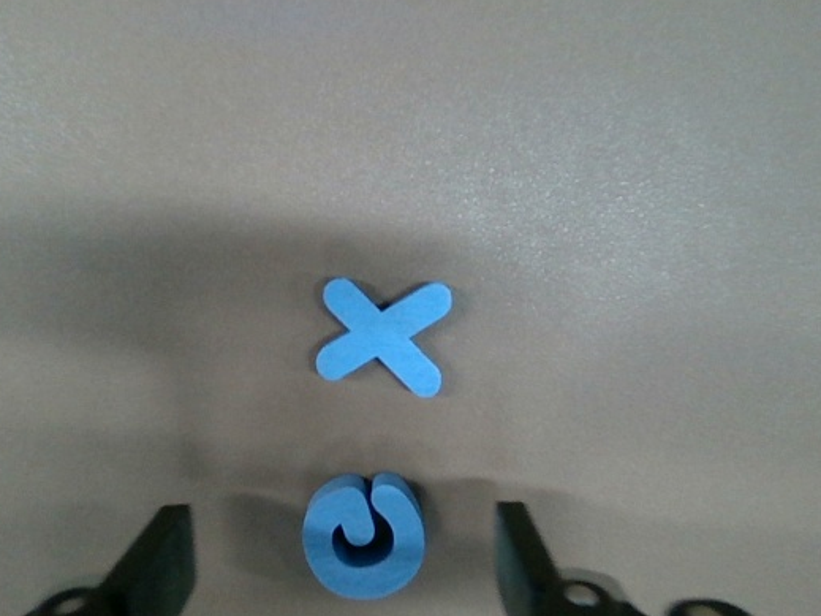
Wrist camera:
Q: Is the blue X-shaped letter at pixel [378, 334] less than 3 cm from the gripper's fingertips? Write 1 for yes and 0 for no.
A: 0
